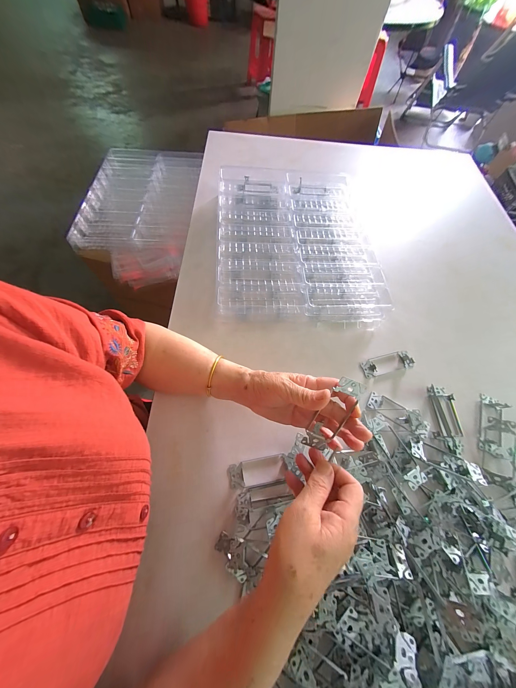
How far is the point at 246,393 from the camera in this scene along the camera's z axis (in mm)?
321

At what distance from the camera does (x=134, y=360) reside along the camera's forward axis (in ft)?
1.104

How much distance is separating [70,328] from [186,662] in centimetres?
35.1

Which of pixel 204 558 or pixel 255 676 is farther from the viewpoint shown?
pixel 204 558

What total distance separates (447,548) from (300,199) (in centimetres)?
71.9

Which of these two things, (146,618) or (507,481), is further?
(507,481)

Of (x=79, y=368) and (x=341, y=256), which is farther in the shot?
(x=341, y=256)

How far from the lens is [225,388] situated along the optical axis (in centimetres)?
33.9

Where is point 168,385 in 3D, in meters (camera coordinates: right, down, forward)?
(-0.143, 0.067, 0.361)

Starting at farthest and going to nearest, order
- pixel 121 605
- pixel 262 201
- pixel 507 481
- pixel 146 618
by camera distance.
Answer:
1. pixel 262 201
2. pixel 507 481
3. pixel 146 618
4. pixel 121 605

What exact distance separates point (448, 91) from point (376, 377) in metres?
2.203

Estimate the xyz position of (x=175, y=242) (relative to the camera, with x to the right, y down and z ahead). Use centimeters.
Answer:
(-23.1, -28.2, 63.0)

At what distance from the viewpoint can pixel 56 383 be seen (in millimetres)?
215

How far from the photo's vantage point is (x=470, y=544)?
310mm

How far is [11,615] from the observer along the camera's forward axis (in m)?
0.151

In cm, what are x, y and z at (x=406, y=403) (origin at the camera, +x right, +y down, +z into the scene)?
(26.9, 10.8, 40.9)

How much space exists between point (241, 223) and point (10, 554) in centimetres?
58.2

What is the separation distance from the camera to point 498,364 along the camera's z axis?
17.34 inches

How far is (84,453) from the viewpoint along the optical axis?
20.3cm

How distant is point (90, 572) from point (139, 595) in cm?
16.1

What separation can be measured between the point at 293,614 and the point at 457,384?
17.81 inches

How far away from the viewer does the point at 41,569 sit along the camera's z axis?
17.3 centimetres

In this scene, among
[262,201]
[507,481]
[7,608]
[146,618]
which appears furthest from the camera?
[262,201]
